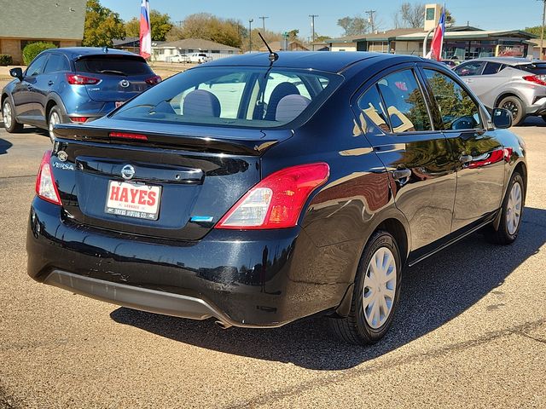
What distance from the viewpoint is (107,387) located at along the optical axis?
10.9 ft

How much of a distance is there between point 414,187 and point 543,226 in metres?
3.47

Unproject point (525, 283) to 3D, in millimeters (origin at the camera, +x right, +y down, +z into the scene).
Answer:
(1900, 595, 5199)

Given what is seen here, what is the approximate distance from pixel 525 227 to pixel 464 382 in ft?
12.7

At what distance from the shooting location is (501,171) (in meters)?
5.67

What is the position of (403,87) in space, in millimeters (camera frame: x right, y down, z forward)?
(851, -767, 4512)

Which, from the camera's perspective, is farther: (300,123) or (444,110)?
(444,110)

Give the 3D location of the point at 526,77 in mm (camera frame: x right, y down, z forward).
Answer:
(6491, -3240, 17641)

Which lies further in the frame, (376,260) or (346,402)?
(376,260)

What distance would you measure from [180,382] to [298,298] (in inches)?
28.7

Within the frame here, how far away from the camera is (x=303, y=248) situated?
3.24 metres

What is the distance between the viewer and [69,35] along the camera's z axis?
62.6 metres

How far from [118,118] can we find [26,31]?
2408 inches

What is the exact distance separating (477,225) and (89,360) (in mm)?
3254

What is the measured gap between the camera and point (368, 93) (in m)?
4.08

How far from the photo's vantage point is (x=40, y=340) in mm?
3855

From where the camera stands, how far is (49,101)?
38.8ft

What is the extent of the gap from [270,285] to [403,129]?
1.63 m

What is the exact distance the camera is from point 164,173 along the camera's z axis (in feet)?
10.7

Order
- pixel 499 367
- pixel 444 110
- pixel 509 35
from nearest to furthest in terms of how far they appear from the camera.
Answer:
pixel 499 367
pixel 444 110
pixel 509 35

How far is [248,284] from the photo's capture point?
314cm

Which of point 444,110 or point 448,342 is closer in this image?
point 448,342

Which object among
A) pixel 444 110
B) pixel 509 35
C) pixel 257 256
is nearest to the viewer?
pixel 257 256
